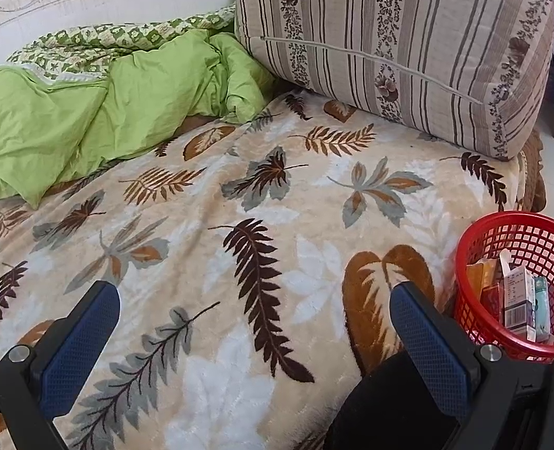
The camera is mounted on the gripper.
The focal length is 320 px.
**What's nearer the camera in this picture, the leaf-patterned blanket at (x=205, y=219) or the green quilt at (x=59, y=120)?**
The leaf-patterned blanket.

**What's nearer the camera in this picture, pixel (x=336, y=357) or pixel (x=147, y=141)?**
Pixel (x=336, y=357).

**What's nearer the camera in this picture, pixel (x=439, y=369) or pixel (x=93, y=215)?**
Pixel (x=439, y=369).

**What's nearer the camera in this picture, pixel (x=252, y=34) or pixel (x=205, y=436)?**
Pixel (x=205, y=436).

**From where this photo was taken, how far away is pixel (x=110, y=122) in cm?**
Around 65.9 centimetres.

